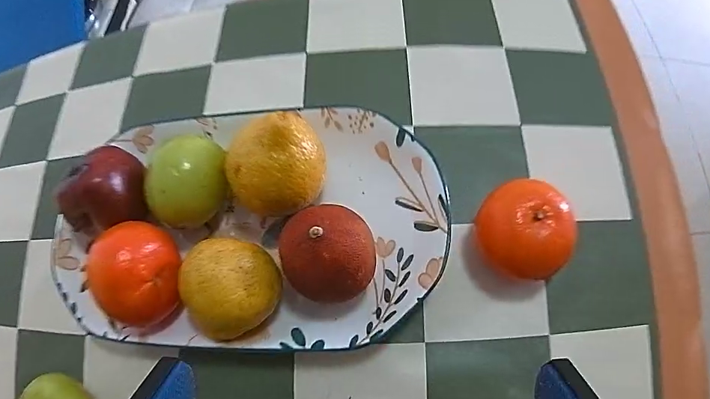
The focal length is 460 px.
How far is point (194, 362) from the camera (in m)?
0.275
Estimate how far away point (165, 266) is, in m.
0.246
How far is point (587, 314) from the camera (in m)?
0.267
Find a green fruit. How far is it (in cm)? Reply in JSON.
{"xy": [185, 175], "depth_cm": 25.7}
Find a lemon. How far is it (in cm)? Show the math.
Location: (231, 283)
Opposite edges: (206, 239), (252, 328)
Apparent size = √((252 - 206)² + (328 - 239)²) = 100 px
Real size ≈ 5.4 cm
Distance = focal length · real size / apparent size = 460 · 5.4 / 100 = 24.8 cm
